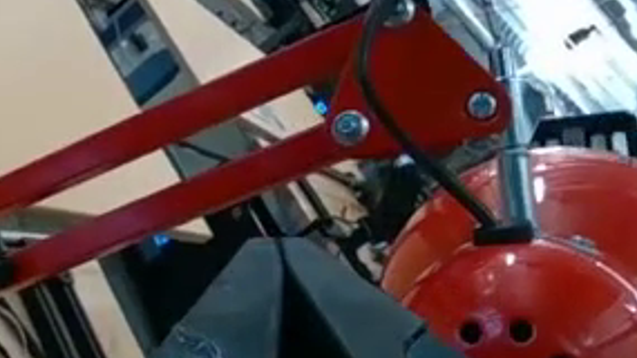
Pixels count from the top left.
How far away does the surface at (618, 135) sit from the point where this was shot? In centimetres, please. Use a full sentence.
From where the picture was taken, the surface at (618, 135) is about 35.8 centimetres away.
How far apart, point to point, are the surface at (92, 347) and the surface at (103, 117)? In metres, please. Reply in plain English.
Straight-line distance, the surface at (92, 347) to the surface at (103, 117): 0.579 metres.
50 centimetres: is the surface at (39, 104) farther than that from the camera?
Yep
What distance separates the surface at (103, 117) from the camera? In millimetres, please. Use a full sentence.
From the viewpoint of this photo, the surface at (103, 117) is 1267 millimetres away.
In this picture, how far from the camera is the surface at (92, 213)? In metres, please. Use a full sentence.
Seen from the camera, the surface at (92, 213) lies at a depth of 0.992 metres.
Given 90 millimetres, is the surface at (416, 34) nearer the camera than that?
Nope
